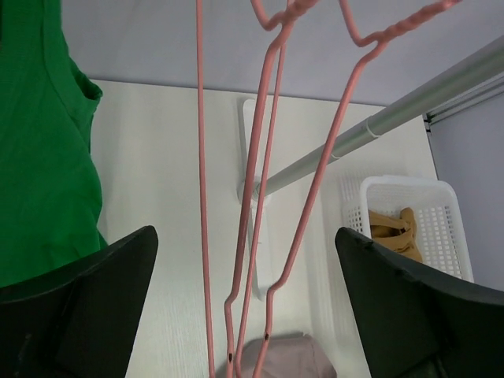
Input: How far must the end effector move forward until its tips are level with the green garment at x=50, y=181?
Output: 12.7cm
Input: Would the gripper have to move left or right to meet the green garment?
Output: left
